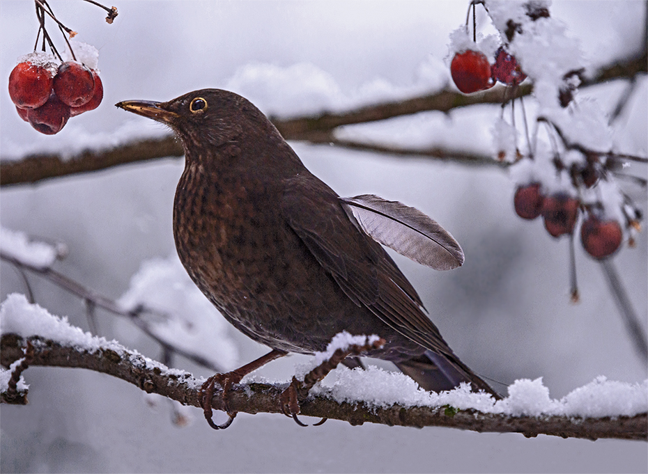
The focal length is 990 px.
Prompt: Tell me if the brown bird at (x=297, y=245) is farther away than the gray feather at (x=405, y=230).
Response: yes

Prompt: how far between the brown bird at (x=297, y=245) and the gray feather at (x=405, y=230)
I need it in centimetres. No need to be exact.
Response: 8

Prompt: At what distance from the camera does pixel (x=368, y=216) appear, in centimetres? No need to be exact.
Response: 46

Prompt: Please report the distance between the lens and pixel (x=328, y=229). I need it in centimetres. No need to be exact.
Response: 51

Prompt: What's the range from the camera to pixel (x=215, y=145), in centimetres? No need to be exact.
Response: 51

